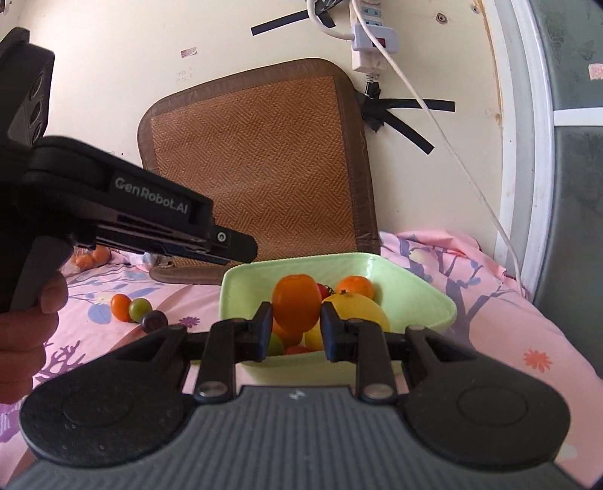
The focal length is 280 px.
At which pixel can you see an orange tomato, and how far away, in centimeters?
(296, 303), 14.0 centimeters

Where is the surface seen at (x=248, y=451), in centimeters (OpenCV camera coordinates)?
(-0.8, 3.5, 3.8)

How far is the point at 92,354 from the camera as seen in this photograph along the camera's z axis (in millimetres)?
210

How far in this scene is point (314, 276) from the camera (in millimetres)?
313

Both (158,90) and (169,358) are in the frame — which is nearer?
(169,358)

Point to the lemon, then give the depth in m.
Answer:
[358,307], 0.178 m

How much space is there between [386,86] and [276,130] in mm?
196

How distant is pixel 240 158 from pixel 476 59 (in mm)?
468

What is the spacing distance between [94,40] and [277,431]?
765mm

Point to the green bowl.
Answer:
[414,301]

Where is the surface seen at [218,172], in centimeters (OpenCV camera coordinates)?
(-12.5, -11.4, 44.6)

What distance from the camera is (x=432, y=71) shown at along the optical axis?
370mm

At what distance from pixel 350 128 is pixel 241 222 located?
231 mm

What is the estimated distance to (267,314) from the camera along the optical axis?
0.419 feet

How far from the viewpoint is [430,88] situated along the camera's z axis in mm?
380

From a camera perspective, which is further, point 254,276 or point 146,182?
point 254,276

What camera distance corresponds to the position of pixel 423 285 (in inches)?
9.06

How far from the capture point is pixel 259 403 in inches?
2.02

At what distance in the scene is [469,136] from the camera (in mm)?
394

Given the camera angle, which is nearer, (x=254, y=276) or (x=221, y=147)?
(x=254, y=276)
